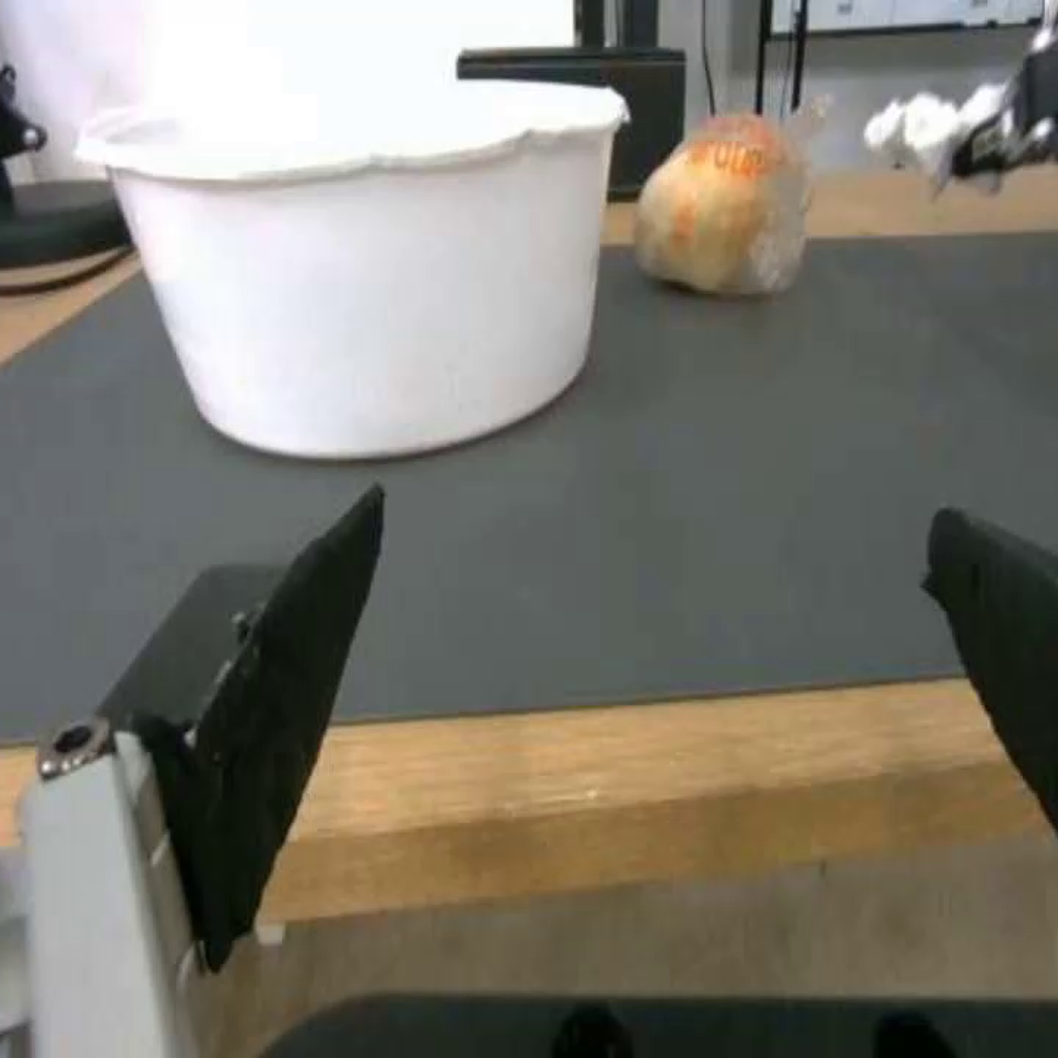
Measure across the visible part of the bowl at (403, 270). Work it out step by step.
Physical span ≈ 18.0 cm
Endpoints: (152, 290), (599, 256)
Apparent span = √((599 - 152)² + (290 - 256)²) = 448 px
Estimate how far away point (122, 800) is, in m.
0.071
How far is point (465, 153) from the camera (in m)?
0.239
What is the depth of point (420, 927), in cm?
107.9
